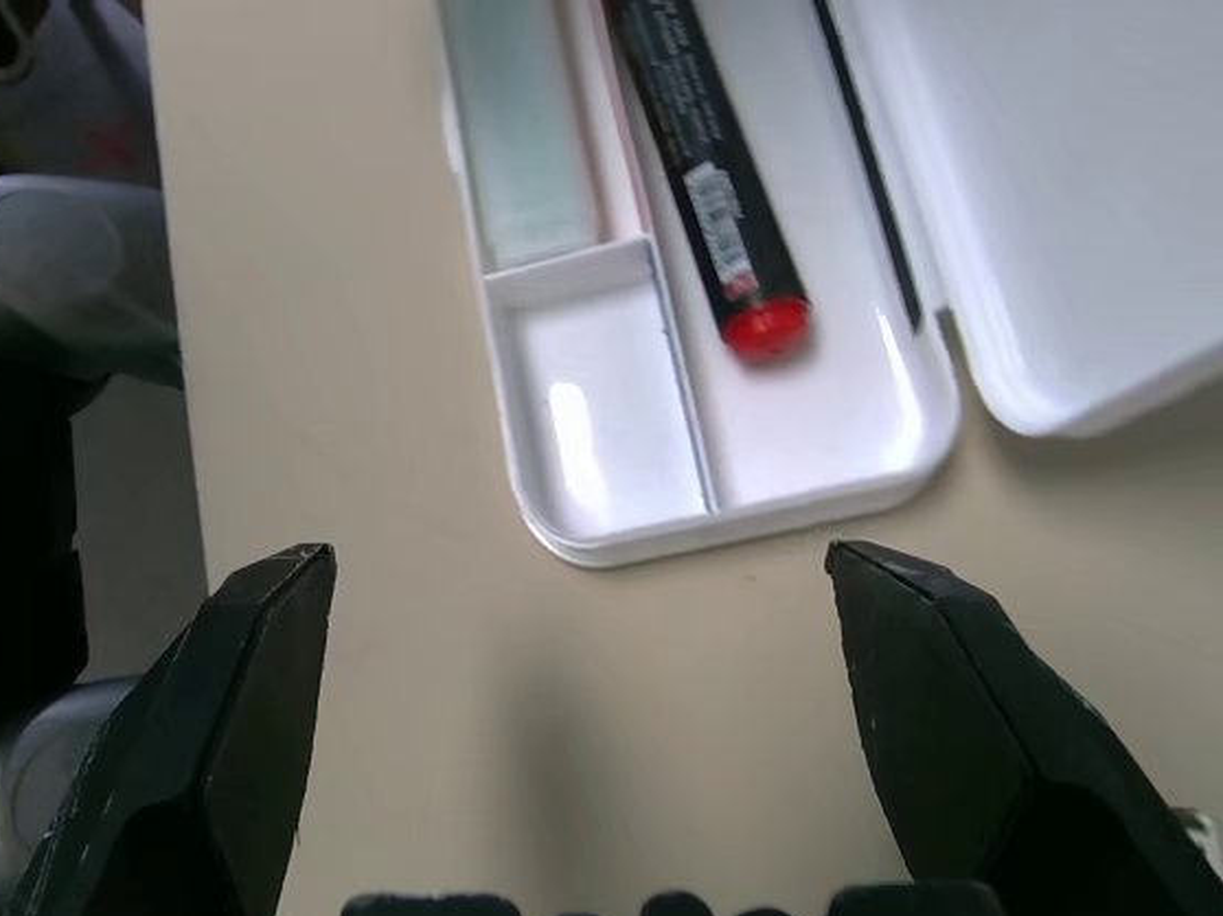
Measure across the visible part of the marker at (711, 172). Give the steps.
Real size ≈ 1.7 cm
Edge pixels: (671, 187), (750, 159)
Size in pixels = sqrt((750 - 671)^2 + (187 - 159)^2) = 84 px
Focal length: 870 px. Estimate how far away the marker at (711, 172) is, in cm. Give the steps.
Distance = focal length * real size / size in pixels = 870 * 1.7 / 84 = 17.6 cm
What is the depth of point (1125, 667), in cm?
15.4
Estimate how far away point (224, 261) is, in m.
0.215
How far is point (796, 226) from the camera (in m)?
0.182
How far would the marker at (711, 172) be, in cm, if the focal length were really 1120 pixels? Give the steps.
Distance = focal length * real size / size in pixels = 1120 * 1.7 / 84 = 22.7 cm
